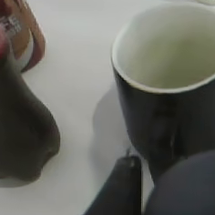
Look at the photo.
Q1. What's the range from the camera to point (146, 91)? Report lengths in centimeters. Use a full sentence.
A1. The z-distance from the camera to point (146, 91) is 26.2 cm.

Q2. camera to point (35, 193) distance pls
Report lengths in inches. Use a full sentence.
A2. Point (35, 193) is at a depth of 13.3 in.

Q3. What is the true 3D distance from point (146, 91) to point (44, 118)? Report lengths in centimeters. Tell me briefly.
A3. Straight-line distance, point (146, 91) to point (44, 118): 10.1 cm.

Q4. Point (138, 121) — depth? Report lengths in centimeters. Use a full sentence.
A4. Relative to the camera, point (138, 121) sits at a depth of 28.9 cm.

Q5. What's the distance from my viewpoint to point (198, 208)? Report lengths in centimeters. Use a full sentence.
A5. From where the picture was taken, point (198, 208) is about 6.8 cm away.

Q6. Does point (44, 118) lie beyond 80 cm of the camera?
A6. No

